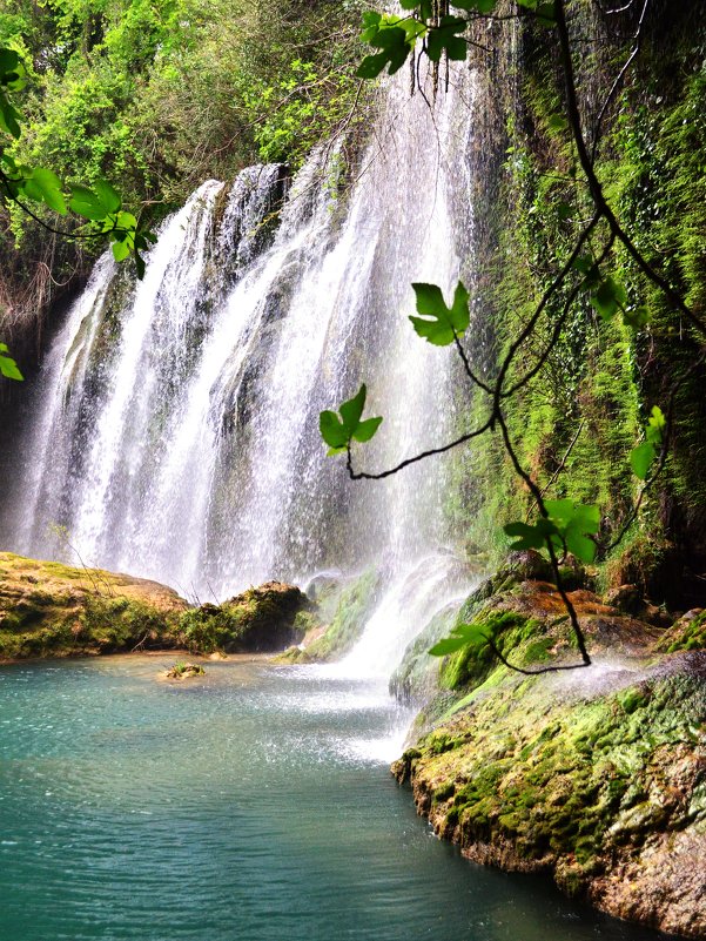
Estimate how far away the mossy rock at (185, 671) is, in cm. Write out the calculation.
Edges: (165, 674), (204, 672)
Actual span ≈ 37.1 cm
Span in pixels = √((204 - 165)² + (674 - 672)²) = 39 px
Focal length ≈ 900 px
Depth = focal length · actual span / span in pixels = 900 · 37.1 / 39 = 856.2 cm
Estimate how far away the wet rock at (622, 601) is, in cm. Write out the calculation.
Edges: (605, 599), (643, 599)
Actual span ≈ 27.0 cm
Span in pixels = 643 - 605 = 38 px
Depth = focal length · actual span / span in pixels = 900 · 27.0 / 38 = 639.5 cm
